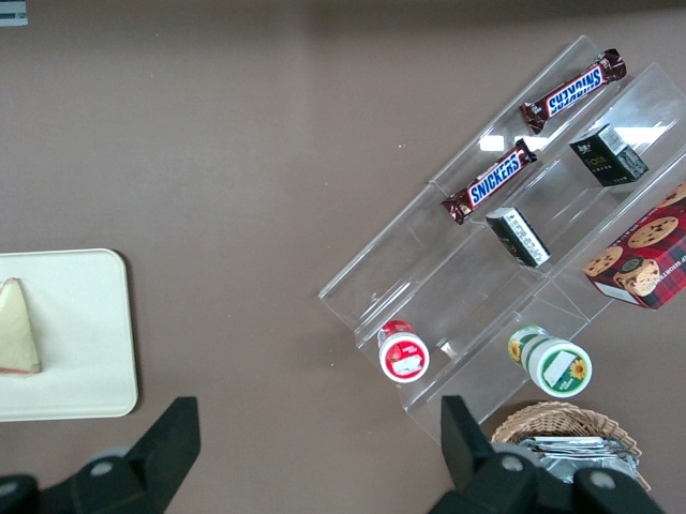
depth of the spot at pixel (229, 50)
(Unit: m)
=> Estimated at 0.592 meters.
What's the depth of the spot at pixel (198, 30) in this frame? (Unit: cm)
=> 58.8 centimeters or so.
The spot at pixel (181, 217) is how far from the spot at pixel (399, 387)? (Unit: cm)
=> Estimated: 39.6 centimeters.
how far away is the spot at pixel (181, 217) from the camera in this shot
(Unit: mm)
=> I'd estimate 617 millimeters.
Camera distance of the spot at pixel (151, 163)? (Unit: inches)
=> Around 24.0 inches.
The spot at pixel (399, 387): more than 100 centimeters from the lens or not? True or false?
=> false
